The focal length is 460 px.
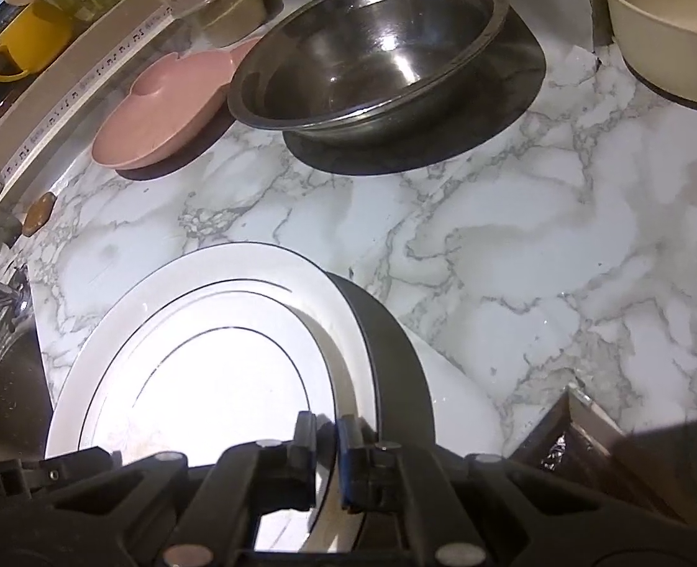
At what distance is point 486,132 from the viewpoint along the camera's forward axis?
244 mm

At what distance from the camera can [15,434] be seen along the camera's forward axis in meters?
0.454

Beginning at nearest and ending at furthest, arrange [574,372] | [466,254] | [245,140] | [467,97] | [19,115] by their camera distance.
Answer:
1. [574,372]
2. [466,254]
3. [467,97]
4. [245,140]
5. [19,115]

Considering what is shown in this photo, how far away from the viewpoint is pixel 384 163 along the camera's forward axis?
0.863 feet

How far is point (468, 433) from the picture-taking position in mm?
168

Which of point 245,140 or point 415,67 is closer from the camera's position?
point 415,67

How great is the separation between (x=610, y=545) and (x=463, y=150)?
0.733 ft

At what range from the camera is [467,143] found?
0.246 m

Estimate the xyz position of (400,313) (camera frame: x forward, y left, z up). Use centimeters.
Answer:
(20.9, -2.3, -1.3)

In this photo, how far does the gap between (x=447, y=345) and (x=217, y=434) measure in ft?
0.340

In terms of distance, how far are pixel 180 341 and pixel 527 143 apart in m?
0.204

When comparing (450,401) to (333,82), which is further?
(333,82)

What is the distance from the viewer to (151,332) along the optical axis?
0.701 feet

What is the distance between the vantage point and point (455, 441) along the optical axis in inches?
6.65

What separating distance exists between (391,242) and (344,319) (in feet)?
0.267

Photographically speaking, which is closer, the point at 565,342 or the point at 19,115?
the point at 565,342

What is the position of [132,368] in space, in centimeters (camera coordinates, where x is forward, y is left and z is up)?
(21.1, 10.8, -4.1)

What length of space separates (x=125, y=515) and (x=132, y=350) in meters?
0.171

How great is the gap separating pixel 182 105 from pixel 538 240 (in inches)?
14.84

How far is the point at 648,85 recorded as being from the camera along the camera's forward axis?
0.216 meters

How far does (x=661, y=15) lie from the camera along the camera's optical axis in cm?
21.6

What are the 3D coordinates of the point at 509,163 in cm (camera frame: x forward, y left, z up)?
(22.8, -8.4, 6.3)

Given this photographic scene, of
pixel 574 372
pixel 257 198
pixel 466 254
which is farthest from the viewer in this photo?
pixel 257 198
